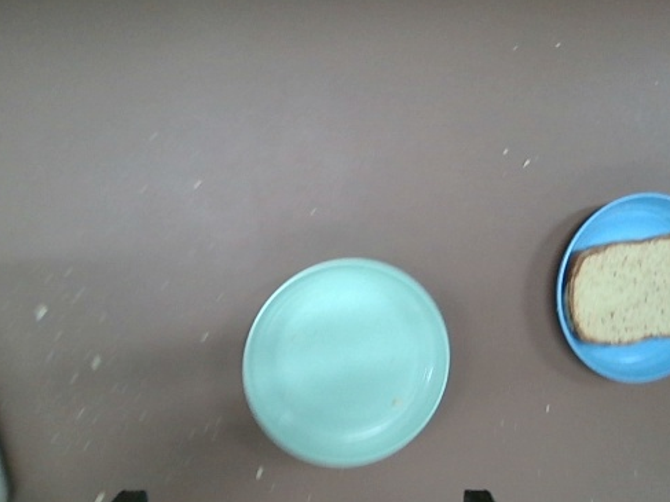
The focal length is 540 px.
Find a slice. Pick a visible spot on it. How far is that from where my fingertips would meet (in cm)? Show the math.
Where the fingertips would meet: pixel (307, 501), depth ≈ 16.4 cm
Slice: pixel (626, 290), depth ≈ 55.1 cm
Forward = object depth - fingertip depth = 55.1 - 16.4 = 38.7 cm
Right of the fingertips ≈ 30.7 cm
Down from the fingertips ≈ -7.2 cm
Straight-line distance = √(forward² + right² + down²) = √(38.7² + 30.7² + (-7.2)²) = 49.9 cm
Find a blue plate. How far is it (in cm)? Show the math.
Position in the image: (641, 215)
Opposite edges: (641, 194), (641, 381)
Span in the image = 381 - 194 = 187 px
Physical span ≈ 19.8 cm
Depth = focal length × physical span / span in the image = 540 × 19.8 / 187 = 57.2 cm
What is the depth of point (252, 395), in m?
0.500
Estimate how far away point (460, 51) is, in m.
0.516
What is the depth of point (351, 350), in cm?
52.6
